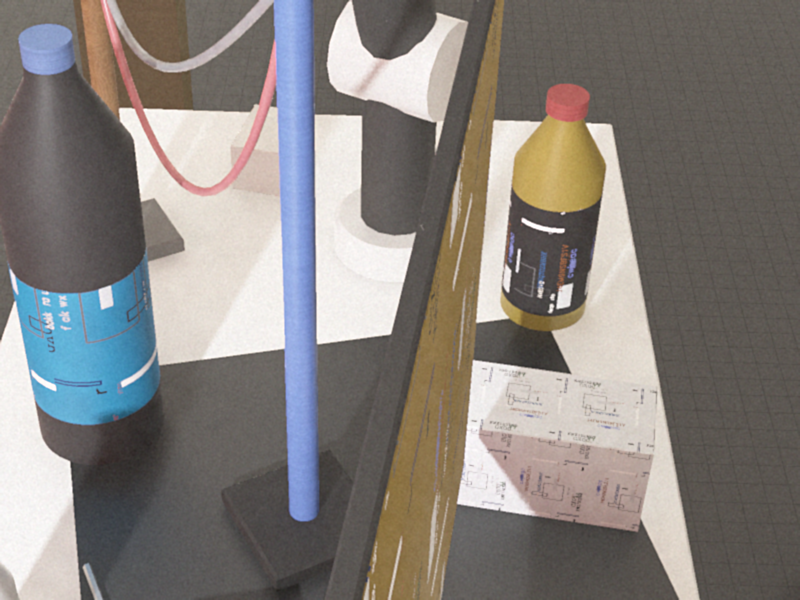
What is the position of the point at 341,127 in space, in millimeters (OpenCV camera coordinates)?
(-54, -161, 1312)

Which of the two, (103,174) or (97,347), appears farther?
(97,347)

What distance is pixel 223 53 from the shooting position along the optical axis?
2.588 meters

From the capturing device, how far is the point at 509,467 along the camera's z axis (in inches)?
36.54

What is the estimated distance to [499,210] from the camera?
1.220 metres

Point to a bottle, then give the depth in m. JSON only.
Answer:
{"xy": [553, 216], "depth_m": 1.029}

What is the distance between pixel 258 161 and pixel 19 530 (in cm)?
40.7

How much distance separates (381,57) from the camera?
3.355 feet

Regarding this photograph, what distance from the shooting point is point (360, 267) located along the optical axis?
44.73 inches

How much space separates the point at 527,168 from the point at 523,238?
59mm

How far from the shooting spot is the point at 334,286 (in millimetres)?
1135

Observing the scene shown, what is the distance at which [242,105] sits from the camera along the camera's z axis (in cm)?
245.5

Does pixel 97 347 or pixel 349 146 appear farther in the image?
pixel 349 146

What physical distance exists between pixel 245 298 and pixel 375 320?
0.106 m

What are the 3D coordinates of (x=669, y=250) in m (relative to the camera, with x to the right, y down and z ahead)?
(0.416, -0.076, 2.176)

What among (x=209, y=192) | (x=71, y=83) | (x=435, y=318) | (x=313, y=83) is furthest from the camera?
(x=209, y=192)

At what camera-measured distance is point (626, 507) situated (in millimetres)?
932

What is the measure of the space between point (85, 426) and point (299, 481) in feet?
0.527
